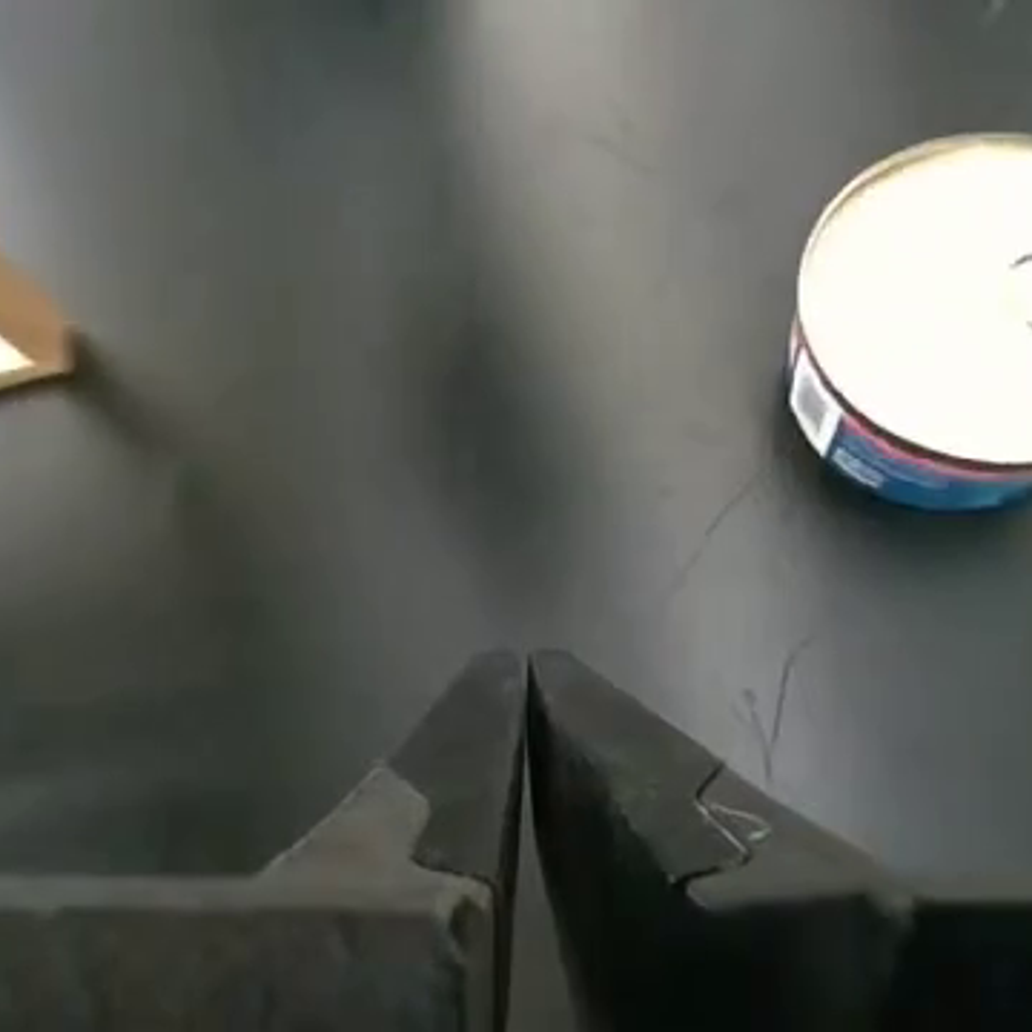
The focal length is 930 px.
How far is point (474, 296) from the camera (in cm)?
28.6
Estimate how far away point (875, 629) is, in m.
0.232
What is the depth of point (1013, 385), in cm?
20.5
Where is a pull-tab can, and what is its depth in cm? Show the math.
Pixel: (999, 311)
Opposite edges: (1000, 136), (1000, 505)
Span in the image = 505 - 136 = 369 px
Actual span ≈ 8.9 cm
Depth = focal length · actual span / span in the image = 930 · 8.9 / 369 = 22.4 cm
